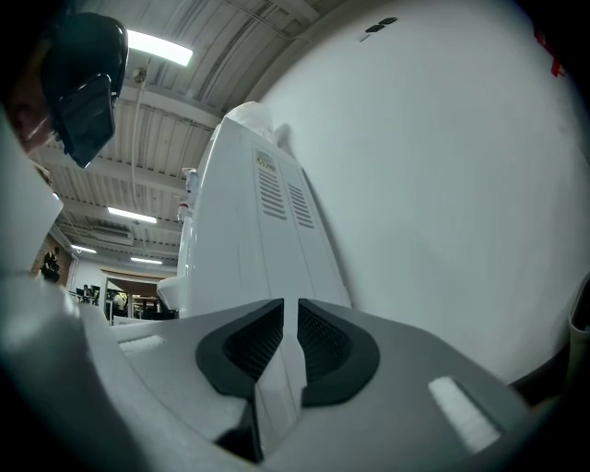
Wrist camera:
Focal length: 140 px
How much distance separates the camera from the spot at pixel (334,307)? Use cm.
9.0 cm
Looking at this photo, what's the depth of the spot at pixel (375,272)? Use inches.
8.7 in
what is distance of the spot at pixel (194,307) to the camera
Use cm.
10.0 cm
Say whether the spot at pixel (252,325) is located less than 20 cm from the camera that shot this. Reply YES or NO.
YES
